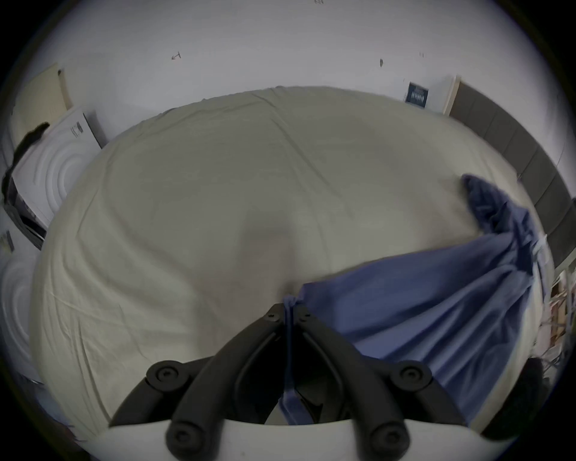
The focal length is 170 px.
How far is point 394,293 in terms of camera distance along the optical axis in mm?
120

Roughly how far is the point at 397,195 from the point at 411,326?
0.145m

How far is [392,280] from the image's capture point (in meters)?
0.124

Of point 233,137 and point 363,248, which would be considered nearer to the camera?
point 363,248

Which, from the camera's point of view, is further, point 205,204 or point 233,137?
point 233,137

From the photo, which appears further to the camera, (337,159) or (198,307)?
(337,159)

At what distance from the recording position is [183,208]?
16.7 cm

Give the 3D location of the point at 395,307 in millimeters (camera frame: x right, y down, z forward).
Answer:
(89, 64, 115)

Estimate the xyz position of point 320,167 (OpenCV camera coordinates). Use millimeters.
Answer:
(40, -79, 199)

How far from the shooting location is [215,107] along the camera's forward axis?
0.400 metres

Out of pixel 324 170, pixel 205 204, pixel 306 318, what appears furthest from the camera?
pixel 324 170

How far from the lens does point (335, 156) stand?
0.704 feet

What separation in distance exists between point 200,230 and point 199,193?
55mm

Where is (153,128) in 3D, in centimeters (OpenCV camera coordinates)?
(-45.3, -34.8, 38.5)

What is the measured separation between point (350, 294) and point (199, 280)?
0.398 feet

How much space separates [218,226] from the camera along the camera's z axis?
0.153 m

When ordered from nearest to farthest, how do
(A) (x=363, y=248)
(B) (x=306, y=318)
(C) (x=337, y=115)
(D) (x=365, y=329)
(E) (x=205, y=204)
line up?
(B) (x=306, y=318)
(D) (x=365, y=329)
(A) (x=363, y=248)
(E) (x=205, y=204)
(C) (x=337, y=115)

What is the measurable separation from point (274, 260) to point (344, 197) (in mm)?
100

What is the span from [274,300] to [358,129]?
0.325m

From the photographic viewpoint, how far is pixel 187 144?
0.258 m

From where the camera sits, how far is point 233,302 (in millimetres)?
116

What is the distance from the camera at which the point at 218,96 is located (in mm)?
588

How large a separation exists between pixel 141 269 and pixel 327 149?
27.5 centimetres
